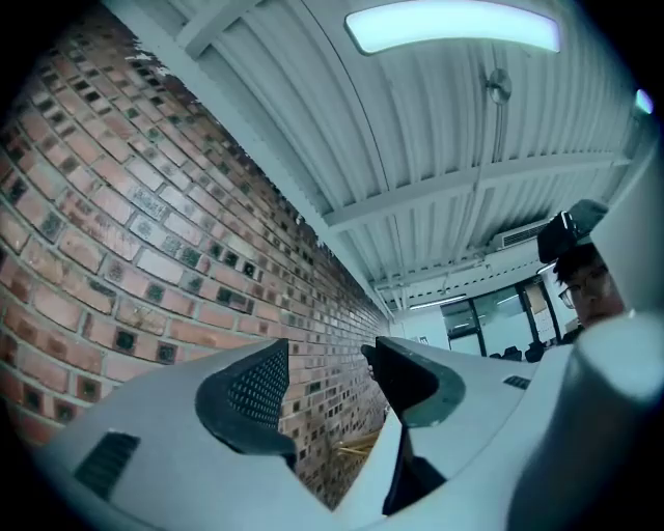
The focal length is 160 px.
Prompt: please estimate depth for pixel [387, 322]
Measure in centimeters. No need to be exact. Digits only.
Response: 358

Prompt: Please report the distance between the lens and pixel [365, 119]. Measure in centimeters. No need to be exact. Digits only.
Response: 80

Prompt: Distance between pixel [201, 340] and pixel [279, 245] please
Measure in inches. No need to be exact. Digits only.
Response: 19

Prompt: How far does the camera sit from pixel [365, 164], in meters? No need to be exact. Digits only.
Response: 1.09

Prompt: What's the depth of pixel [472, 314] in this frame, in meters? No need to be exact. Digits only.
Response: 3.18

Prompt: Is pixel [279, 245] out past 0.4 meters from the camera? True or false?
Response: true

